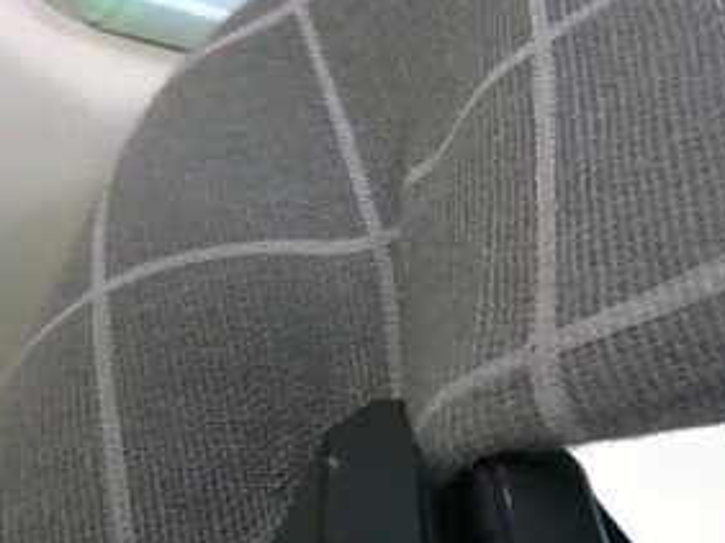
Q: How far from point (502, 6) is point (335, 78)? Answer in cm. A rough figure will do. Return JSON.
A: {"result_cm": 3}
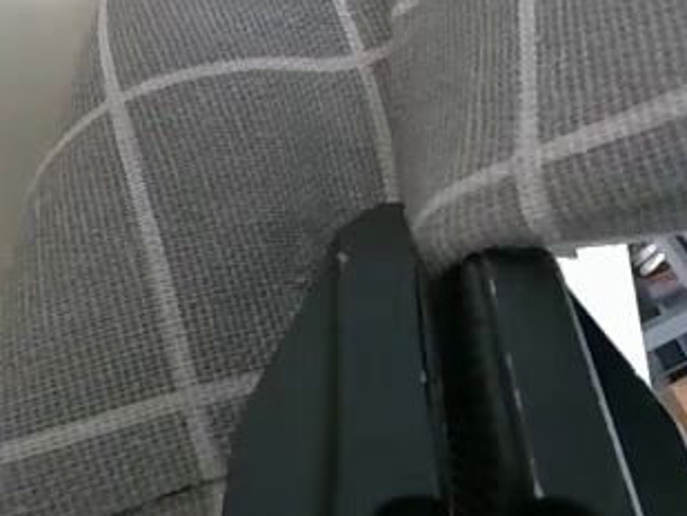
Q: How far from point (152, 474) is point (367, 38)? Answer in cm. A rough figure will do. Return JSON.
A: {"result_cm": 6}
